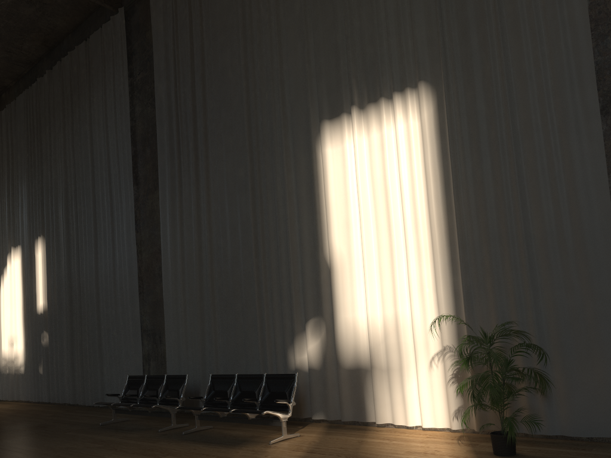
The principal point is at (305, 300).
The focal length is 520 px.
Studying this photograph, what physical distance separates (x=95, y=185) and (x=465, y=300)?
9.24 metres

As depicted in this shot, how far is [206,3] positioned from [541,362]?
8371mm

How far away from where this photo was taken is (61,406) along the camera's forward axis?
13099mm

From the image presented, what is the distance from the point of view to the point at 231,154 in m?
9.02

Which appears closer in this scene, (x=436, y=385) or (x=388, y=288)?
(x=436, y=385)

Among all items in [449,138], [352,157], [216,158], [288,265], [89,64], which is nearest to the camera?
[449,138]

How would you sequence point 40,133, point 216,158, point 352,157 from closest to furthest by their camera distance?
point 352,157 < point 216,158 < point 40,133

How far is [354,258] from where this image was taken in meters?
7.32

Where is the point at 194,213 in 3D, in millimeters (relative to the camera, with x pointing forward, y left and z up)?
(9577, 2022, 1573)

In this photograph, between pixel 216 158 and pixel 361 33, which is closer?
pixel 361 33

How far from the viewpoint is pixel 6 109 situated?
15.3 metres

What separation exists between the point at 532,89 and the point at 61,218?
36.9 feet

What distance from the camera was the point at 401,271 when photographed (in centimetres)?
688

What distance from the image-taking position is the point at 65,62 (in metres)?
13.0

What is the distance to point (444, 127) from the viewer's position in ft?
21.3

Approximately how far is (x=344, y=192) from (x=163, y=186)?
4.46m

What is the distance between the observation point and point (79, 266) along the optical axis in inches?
493

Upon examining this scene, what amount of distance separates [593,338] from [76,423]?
8.60m

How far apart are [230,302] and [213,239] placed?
1.22 metres

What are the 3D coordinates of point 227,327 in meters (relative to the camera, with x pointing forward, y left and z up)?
(9.04, 1.34, -0.47)

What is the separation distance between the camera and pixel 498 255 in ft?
19.8

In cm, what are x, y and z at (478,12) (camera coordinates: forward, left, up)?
(622, -206, 341)

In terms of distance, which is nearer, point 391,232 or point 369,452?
point 369,452
